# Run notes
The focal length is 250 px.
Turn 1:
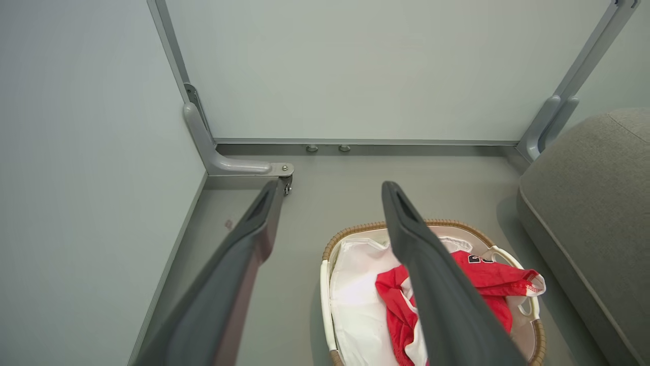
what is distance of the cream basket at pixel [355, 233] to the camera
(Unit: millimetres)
About 420 millimeters

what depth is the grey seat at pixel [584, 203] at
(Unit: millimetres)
About 405 millimeters

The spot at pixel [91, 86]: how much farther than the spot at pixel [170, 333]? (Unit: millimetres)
About 215 millimeters

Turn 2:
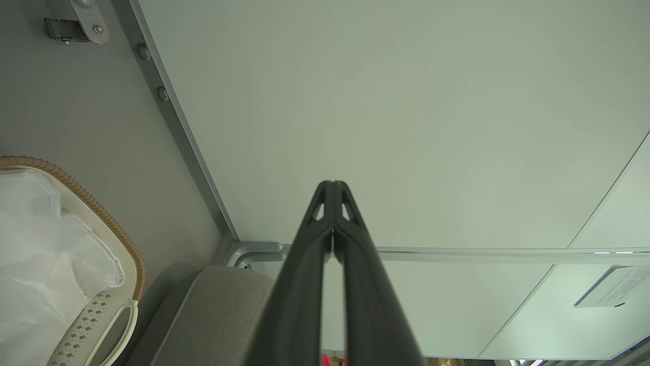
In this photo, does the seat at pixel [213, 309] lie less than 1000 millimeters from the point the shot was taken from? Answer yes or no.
Yes

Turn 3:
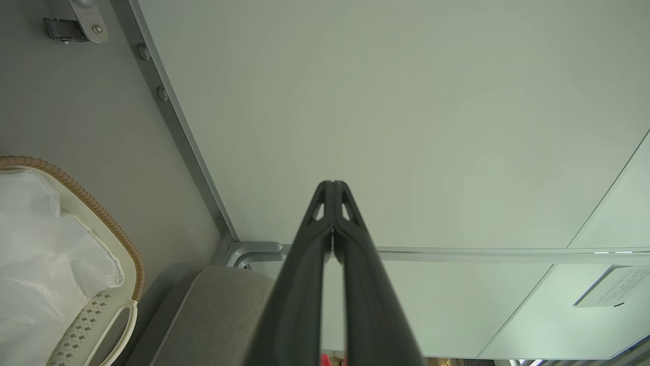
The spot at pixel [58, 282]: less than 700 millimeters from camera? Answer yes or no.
Yes

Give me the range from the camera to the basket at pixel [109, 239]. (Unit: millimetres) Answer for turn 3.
About 367 millimeters

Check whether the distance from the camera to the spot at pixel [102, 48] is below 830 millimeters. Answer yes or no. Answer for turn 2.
Yes

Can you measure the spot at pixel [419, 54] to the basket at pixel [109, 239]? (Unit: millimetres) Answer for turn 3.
About 627 millimeters

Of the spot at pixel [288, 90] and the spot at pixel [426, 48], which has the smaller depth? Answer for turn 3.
The spot at pixel [426, 48]

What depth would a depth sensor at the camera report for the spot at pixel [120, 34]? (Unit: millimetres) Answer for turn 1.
About 307 millimeters

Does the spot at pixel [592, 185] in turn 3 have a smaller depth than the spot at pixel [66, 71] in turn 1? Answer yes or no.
No

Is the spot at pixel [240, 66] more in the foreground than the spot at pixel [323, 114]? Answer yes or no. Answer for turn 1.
Yes

